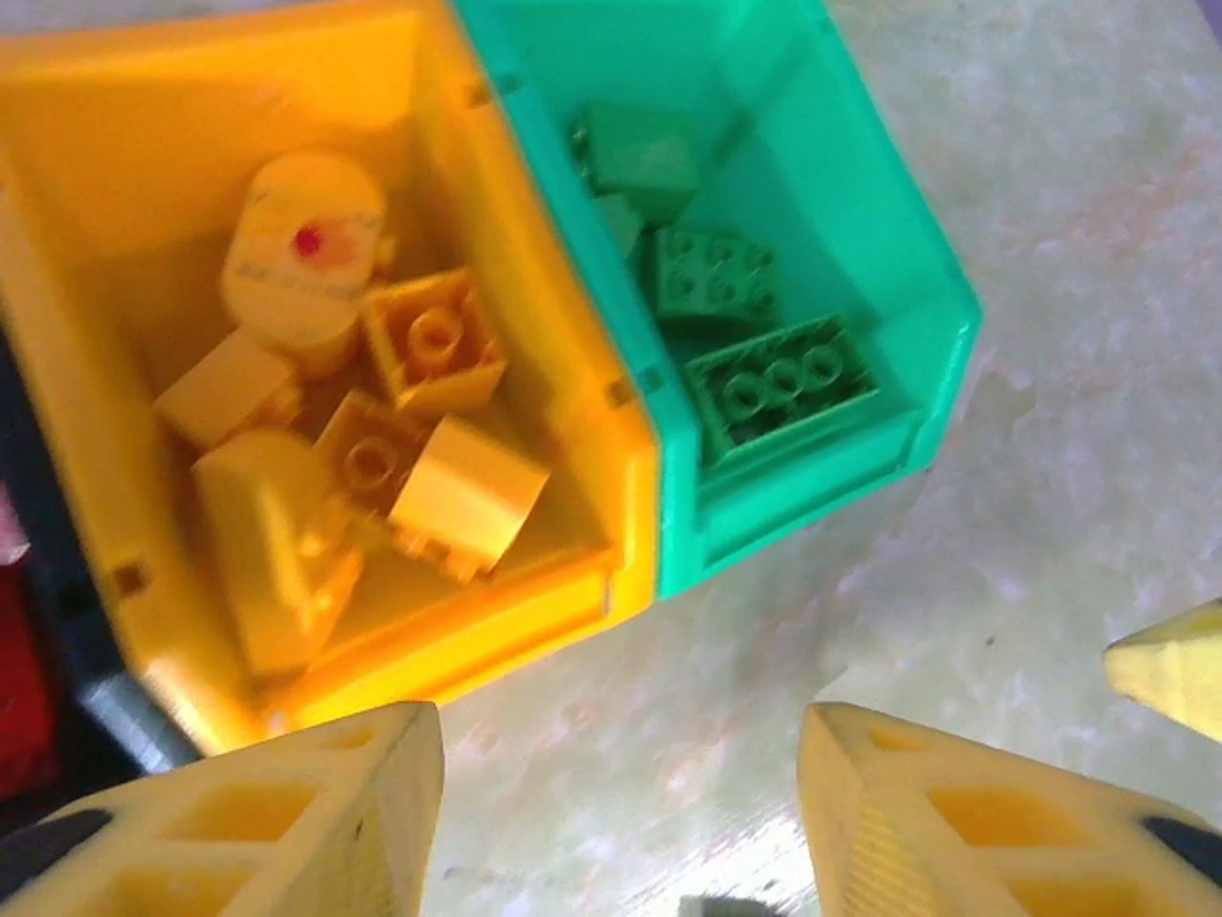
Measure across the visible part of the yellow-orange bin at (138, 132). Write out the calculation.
Real span ≈ 12.0 cm
Opposite edges: (47, 434), (562, 247)
Apparent span = √((562 - 47)² + (434 - 247)²) = 548 px
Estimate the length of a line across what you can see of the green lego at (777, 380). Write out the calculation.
Real span ≈ 3.4 cm
Opposite edges: (762, 337), (795, 433)
Apparent span = √((795 - 762)² + (433 - 337)²) = 102 px
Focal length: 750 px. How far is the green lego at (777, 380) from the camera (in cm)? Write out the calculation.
Depth = focal length × real span / apparent span = 750 × 3.4 / 102 = 25.0 cm
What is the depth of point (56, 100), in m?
0.172
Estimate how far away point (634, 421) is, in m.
0.188
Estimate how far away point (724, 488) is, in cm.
23.3
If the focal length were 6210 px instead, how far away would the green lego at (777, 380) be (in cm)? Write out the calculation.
Depth = focal length × real span / apparent span = 6210 × 3.4 / 102 = 207.0 cm
